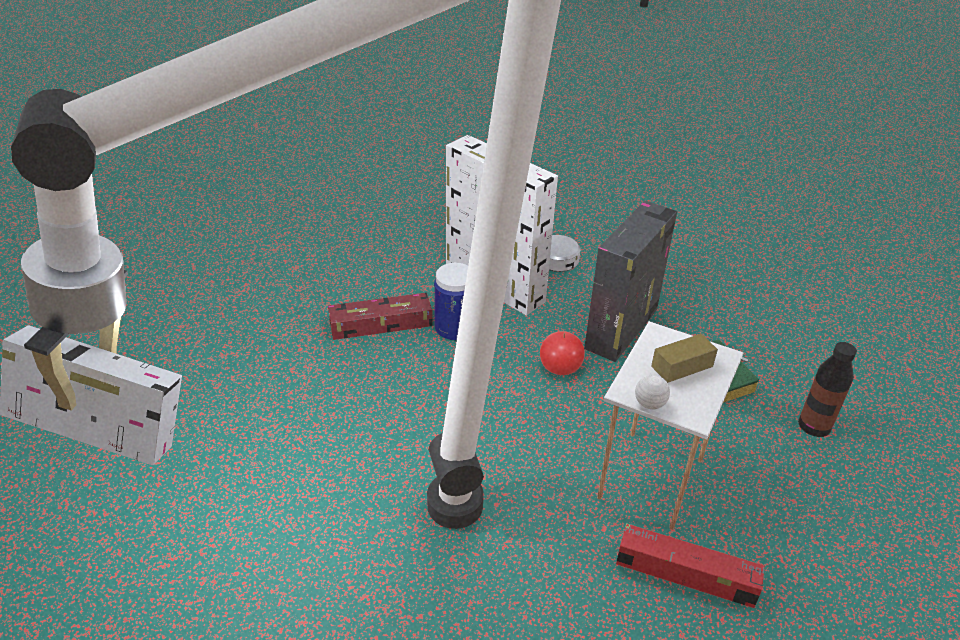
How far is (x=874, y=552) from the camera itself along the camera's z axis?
3.710 ft

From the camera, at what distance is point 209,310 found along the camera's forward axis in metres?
1.497

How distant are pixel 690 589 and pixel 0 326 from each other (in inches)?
48.16

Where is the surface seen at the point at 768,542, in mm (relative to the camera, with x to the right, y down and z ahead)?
(398, 307, 1139)

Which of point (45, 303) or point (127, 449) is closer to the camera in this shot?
point (45, 303)

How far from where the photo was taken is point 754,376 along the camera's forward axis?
135.5cm

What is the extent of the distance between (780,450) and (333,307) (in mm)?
774

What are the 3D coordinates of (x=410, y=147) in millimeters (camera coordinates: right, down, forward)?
(-168, -416, 1994)

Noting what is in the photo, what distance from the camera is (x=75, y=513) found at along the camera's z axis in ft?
3.764

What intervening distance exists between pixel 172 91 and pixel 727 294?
116.5 cm

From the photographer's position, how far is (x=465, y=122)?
6.904 ft

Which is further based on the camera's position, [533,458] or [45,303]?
[533,458]

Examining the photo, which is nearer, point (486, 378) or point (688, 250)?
point (486, 378)

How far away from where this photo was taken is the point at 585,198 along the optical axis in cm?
183.2

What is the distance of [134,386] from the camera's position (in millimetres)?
840

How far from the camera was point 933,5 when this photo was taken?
289.6 centimetres

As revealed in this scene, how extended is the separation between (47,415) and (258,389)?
1.586ft
